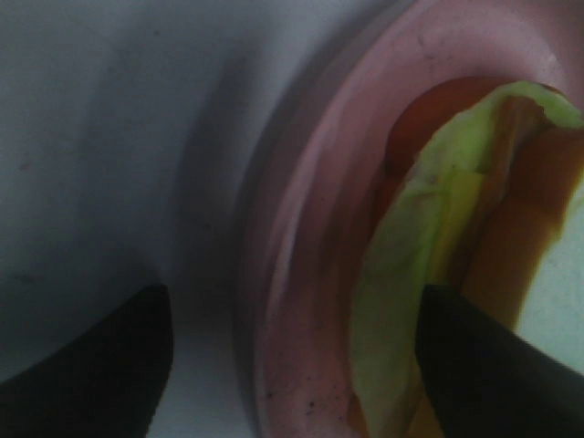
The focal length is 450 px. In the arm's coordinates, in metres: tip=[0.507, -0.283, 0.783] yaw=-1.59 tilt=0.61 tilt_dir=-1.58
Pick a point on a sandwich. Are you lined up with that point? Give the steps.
Sandwich: at (429, 237)
Where the gripper would land, going straight down: (252, 287)
Error right in the picture ~ 0.051 m
Error up in the picture ~ 0.012 m
Picture right, in the arm's axes = (cos(yaw), sin(yaw)) = (cos(-1.59), sin(-1.59)) = (-0.019, -1.000)
Picture up, in the arm's axes = (-sin(yaw), cos(yaw)) = (1.000, -0.019)
Move = error right * picture right + error up * picture up = 0.051 * (-0.019, -1.000) + 0.012 * (1.000, -0.019) = (0.011, -0.051) m
Target = tip + move = (0.507, -0.283) + (0.011, -0.051) = (0.518, -0.334) m
Length of the move = sqrt(0.011**2 + (-0.051)**2) = 0.052 m
Lined up (within 0.02 m)? 0.052 >= 0.02, so no
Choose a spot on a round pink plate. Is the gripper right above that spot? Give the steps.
Round pink plate: at (310, 228)
Where the gripper would land, going straight down: (252, 287)
Error right in the picture ~ 0.022 m
Error up in the picture ~ 0.013 m
Picture right, in the arm's axes = (cos(yaw), sin(yaw)) = (cos(-1.59), sin(-1.59)) = (-0.019, -1.000)
Picture up, in the arm's axes = (-sin(yaw), cos(yaw)) = (1.000, -0.019)
Move = error right * picture right + error up * picture up = 0.022 * (-0.019, -1.000) + 0.013 * (1.000, -0.019) = (0.013, -0.022) m
Target = tip + move = (0.507, -0.283) + (0.013, -0.022) = (0.520, -0.305) m
Length of the move = sqrt(0.013**2 + (-0.022)**2) = 0.026 m
Lined up (within 0.02 m)? 0.026 >= 0.02, so no
